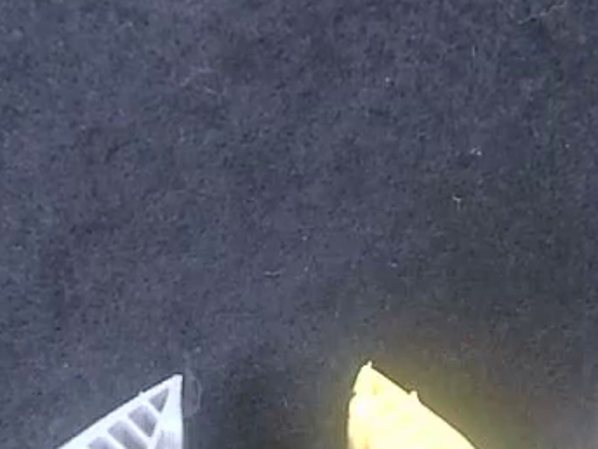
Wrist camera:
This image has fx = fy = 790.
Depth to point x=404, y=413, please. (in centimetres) 12.0cm.
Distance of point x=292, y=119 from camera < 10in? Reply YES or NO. YES.
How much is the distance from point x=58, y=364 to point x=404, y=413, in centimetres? 6.1cm.
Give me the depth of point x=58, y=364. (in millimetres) 136mm.
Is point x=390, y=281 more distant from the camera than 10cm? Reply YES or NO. YES.
